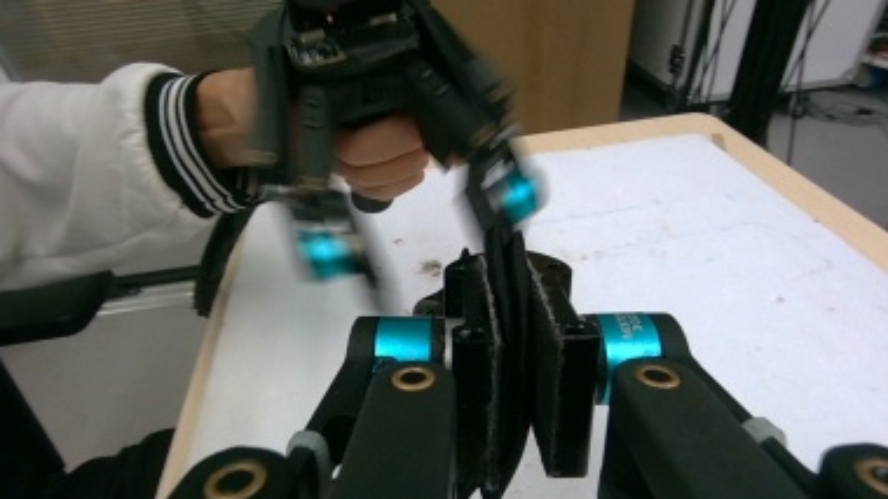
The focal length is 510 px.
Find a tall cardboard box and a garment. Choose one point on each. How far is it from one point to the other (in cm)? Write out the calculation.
Tall cardboard box: pixel (551, 40), depth ~ 179.3 cm
Garment: pixel (90, 186), depth ~ 29.8 cm
Difference across the image ~ 96.7 cm
Depth difference = 179.3 - 29.8 = 149.5 cm
Distance = sqrt(difference across the image**2 + depth difference**2) = sqrt(96.7**2 + 149.5**2) = 178.0 cm
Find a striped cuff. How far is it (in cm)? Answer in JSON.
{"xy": [214, 190], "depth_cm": 30.8}
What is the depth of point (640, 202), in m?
0.48
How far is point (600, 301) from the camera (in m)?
0.38
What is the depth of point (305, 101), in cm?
18.4
